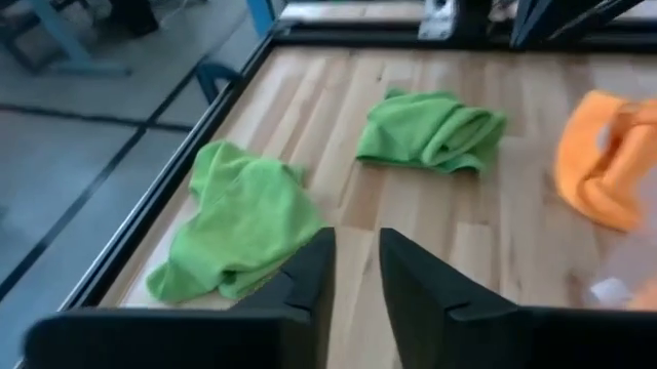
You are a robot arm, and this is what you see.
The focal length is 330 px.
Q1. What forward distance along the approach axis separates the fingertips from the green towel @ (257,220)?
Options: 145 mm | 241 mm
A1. 241 mm

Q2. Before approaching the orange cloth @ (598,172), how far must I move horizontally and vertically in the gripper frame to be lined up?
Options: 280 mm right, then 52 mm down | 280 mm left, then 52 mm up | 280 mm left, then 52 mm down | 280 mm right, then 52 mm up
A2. 280 mm right, then 52 mm down

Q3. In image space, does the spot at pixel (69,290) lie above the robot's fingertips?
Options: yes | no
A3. no

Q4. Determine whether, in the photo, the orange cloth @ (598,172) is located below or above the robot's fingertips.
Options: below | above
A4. above

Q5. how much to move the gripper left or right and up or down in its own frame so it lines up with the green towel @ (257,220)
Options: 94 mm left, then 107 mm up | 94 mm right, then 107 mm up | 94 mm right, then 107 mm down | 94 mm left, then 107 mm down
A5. 94 mm left, then 107 mm down

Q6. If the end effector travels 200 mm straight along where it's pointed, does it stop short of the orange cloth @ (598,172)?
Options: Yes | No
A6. Yes

